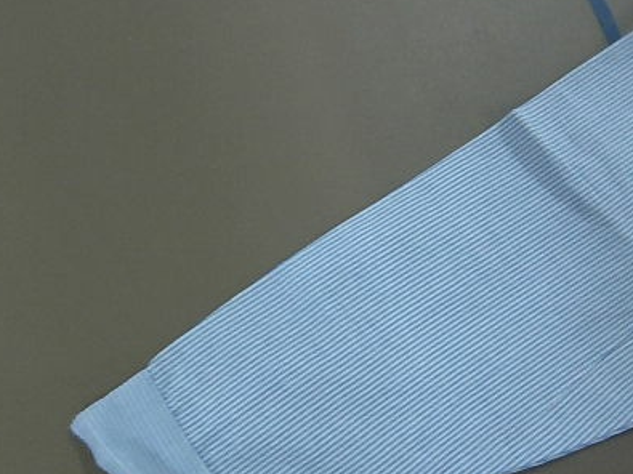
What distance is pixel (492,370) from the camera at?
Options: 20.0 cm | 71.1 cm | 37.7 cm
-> 37.7 cm
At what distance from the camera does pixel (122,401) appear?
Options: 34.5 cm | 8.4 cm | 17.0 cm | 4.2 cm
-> 34.5 cm
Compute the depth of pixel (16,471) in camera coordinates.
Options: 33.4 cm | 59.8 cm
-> 33.4 cm
